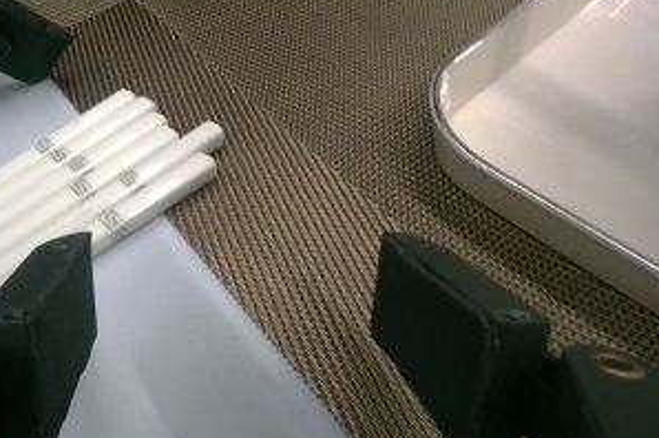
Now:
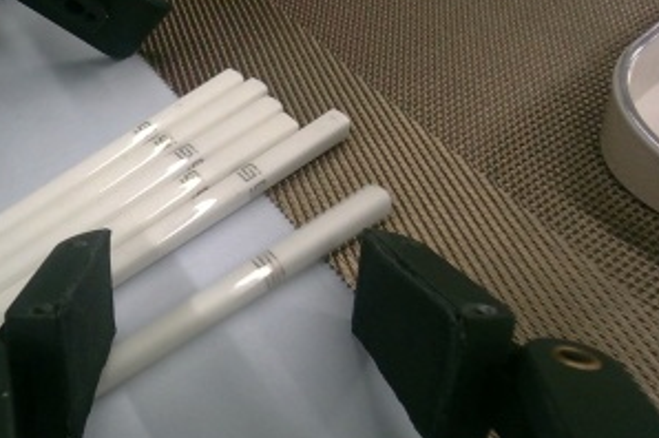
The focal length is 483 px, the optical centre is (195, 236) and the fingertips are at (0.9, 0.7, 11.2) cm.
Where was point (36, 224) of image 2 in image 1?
out of view
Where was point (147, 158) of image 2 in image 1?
[45, 170]
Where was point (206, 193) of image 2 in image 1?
[94, 198]
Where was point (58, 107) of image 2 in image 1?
out of view
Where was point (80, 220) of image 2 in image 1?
out of view
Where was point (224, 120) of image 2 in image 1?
[114, 134]
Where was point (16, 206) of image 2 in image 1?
out of view
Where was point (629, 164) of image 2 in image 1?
[450, 161]
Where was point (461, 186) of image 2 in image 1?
[318, 184]
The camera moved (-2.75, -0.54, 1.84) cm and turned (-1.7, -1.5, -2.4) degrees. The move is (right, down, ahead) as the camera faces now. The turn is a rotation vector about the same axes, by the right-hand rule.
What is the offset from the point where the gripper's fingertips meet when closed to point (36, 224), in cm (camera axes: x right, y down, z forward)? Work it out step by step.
Same point in image 1: out of view, so can't triangulate
Depth by eye ~ 11.9 cm
Right of the camera = (x - centre x) * depth / focal length = (36 - 195) * 11.9 / 483 = -3.9 cm
Down from the camera = (y - centre y) * depth / focal length = (224 - 236) * 11.9 / 483 = -0.3 cm
From the fingertips = (right, down, depth) - fingertips = (-3.9, -0.3, 11.9) - (0.9, 0.7, 11.2) = (-4.8, -1.0, 0.7) cm
If I closed now, would that point be between the fingertips? maybe
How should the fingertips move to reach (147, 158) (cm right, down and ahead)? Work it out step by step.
Same point in image 1: (45, 170)
Lens distortion: small
Without the rotation = (45, 170) rotated by (1.7, 1.5, 2.4) degrees = (61, 150)
Shift in x = 61 - 147 = -86 px
Pixels from centre = 61 - 195 = -134 px
Depth = (focal length * move right - pixels from centre * move ahead) / shift = (483 * (-2.75) - (-134) * 1.84) / (-86) = (-1328.25 - (-246.56)) / (-86) = -1081.69 / (-86) = 12.6 cm
Right of the camera = (x - centre x) * depth / focal length = (147 - 195) * 12.6 / 483 = -1.3 cm
Down from the camera = (y - centre y) * depth / focal length = (158 - 236) * 12.6 / 483 = -2.0 cm
From the fingertips = (right, down, depth) - fingertips = (-1.3, -2.0, 12.6) - (0.9, 0.7, 11.2) = (-2.2, -2.7, 1.4) cm
If I closed now, would that point be between the fingertips? no
